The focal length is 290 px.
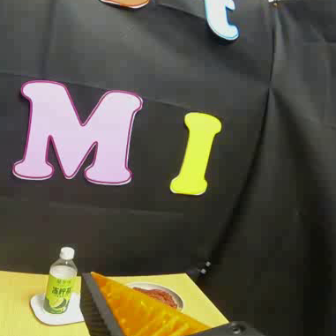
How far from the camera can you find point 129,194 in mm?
877

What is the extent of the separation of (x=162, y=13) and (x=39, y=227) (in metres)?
0.862

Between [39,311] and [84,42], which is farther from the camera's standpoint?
[84,42]

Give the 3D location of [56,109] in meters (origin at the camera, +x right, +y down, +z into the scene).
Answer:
(-0.289, -0.181, 0.718)

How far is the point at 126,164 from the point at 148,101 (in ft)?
0.727

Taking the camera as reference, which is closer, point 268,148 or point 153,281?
point 153,281

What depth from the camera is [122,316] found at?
10.5 cm

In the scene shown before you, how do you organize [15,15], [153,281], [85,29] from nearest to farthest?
[15,15] → [85,29] → [153,281]

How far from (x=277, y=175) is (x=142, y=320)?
3.614ft

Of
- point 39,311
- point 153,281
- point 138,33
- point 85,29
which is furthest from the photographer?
point 153,281

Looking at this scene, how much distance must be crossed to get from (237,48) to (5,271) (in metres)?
1.174

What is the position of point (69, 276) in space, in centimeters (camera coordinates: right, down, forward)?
(-18.6, 26.5, 54.8)

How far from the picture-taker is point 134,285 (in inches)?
30.12

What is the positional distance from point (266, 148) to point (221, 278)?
61.2 cm

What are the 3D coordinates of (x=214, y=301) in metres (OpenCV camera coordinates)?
(0.273, 0.641, 1.149)

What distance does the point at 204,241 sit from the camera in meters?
1.079

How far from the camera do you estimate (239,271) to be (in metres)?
1.127

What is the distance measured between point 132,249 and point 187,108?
54.1 cm

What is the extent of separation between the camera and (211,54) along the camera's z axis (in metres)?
0.938

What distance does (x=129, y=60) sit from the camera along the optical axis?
0.796m

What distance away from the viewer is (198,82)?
92.6cm

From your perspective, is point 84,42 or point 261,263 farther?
point 261,263

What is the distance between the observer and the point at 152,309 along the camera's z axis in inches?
4.41
